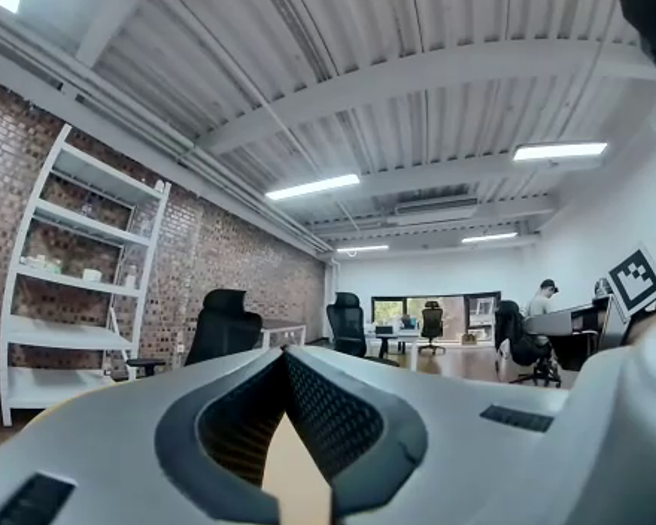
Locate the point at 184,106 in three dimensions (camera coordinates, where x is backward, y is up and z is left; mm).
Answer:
(-1705, 1620, 1469)

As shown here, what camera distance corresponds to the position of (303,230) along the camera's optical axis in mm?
4502

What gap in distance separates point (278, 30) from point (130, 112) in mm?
1507

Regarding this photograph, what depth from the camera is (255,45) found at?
1.215m

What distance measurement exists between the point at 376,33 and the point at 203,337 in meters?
2.467

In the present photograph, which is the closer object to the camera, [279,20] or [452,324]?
[279,20]

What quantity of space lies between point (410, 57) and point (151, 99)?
254.2 centimetres

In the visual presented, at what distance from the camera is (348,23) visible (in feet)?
3.624

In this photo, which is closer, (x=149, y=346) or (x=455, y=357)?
(x=149, y=346)

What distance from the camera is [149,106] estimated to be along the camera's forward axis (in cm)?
160.2

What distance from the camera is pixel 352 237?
5.363 m

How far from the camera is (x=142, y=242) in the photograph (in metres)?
1.377

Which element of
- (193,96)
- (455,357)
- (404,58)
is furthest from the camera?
(455,357)

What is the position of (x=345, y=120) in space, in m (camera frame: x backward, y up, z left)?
(-2.122, 1.494, -0.227)

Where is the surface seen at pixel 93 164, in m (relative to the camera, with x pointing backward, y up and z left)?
(-0.940, 0.625, 1.585)

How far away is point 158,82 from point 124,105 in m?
0.417

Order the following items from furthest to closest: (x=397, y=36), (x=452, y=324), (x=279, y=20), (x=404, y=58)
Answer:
1. (x=452, y=324)
2. (x=404, y=58)
3. (x=397, y=36)
4. (x=279, y=20)

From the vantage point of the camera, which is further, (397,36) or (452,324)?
(452,324)

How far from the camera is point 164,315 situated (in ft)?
6.894

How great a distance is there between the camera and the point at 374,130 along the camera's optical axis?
228.8 centimetres

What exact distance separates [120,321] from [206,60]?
2556mm

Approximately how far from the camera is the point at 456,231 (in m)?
4.919

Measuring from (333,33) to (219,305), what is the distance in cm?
210.1
